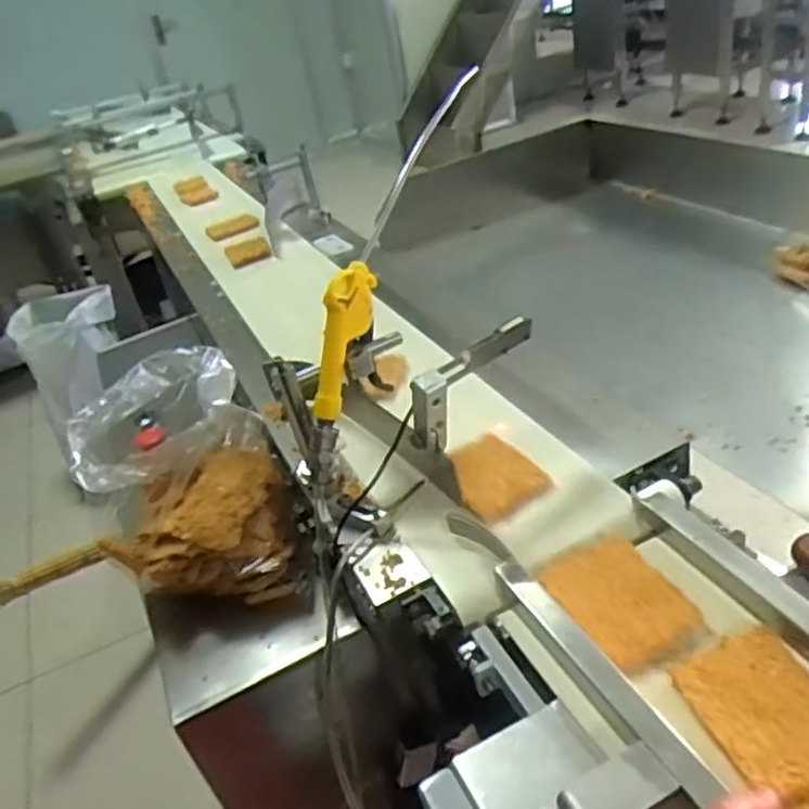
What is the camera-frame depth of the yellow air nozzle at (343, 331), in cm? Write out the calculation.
Opposite edges: (353, 261), (336, 419)
True span parallel to the image plane: about 13.6 cm
Apparent span = sqrt((353 - 336)^2 + (419 - 261)^2) = 159 px
Focal length: about 740 px
Depth = focal length * true span / apparent span = 740 * 13.6 / 159 = 63.3 cm
